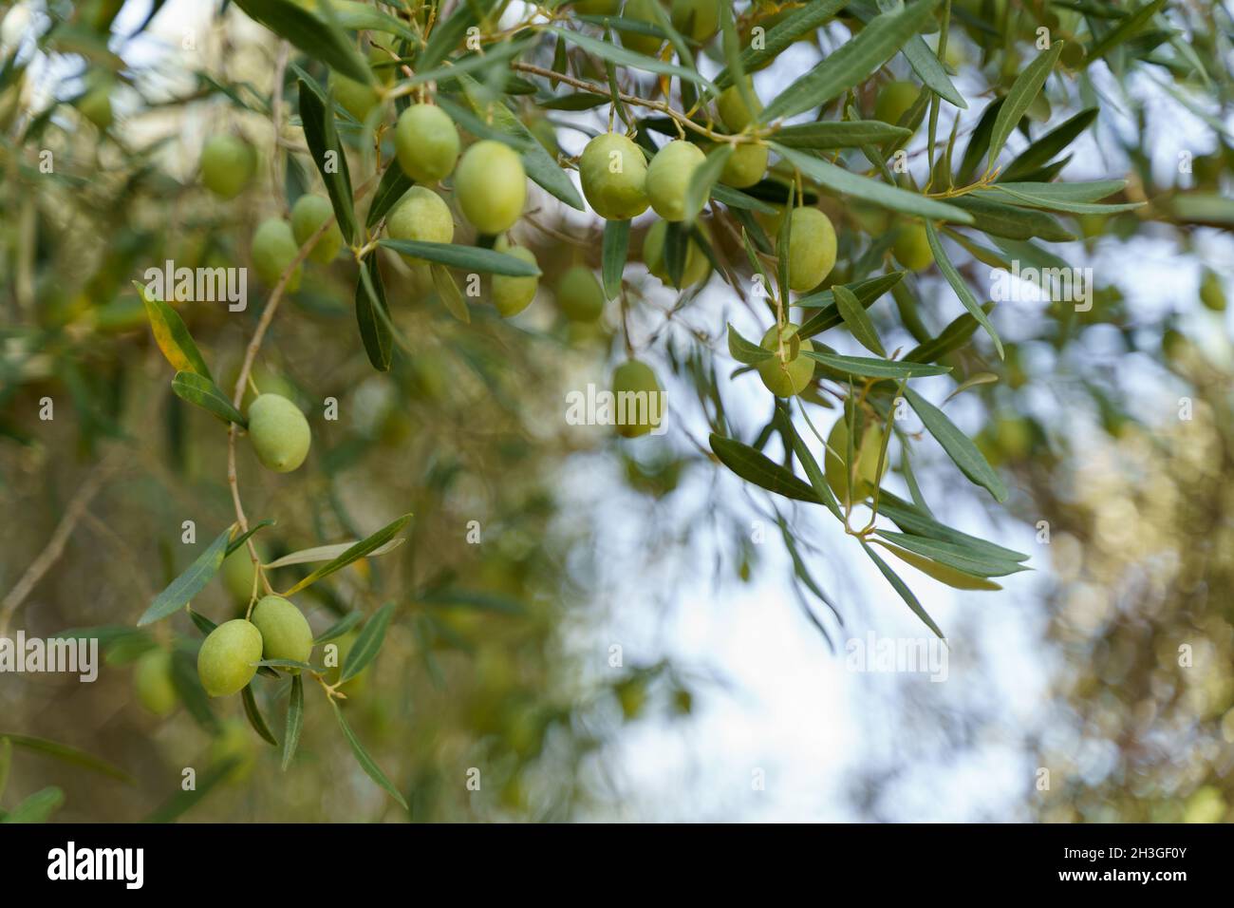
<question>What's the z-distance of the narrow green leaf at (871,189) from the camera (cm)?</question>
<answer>34.9 cm</answer>
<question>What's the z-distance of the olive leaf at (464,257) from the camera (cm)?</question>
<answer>39.9 cm</answer>
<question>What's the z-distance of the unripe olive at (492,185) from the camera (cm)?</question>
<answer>36.4 cm</answer>
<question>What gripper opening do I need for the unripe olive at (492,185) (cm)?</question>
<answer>1.9 cm</answer>
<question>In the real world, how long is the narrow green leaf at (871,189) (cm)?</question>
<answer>5.2 cm</answer>
